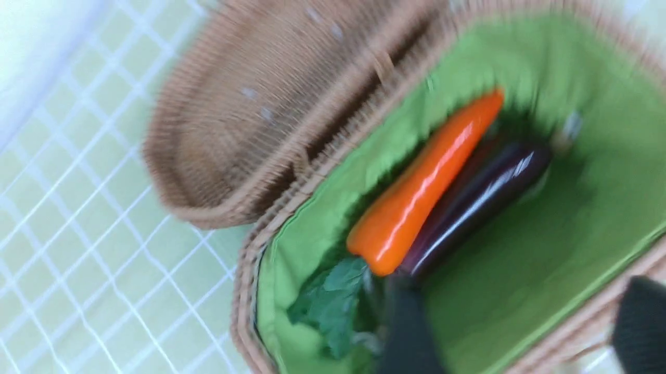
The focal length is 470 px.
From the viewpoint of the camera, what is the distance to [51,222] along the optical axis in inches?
18.48

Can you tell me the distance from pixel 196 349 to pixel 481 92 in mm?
314

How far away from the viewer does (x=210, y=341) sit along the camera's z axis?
1.346ft

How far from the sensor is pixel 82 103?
1.576ft

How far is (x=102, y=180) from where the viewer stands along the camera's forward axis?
470 millimetres

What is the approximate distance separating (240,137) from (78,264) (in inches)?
8.16

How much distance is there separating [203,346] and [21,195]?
255 mm

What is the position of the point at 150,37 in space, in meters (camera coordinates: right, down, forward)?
(-0.183, -0.154, 0.467)

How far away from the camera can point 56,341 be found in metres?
0.447

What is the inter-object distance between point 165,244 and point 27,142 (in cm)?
20.0

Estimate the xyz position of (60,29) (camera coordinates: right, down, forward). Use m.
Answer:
(-0.266, -0.158, 0.456)

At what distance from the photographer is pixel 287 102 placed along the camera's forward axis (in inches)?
15.82

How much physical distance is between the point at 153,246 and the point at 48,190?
13.8 centimetres

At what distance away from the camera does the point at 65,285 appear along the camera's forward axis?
0.454 metres

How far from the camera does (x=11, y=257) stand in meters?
0.472

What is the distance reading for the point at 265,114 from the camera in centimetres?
40.7

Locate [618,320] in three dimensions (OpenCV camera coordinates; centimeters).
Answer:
(6.4, 2.9, 10.7)

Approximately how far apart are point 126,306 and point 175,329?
0.181 feet
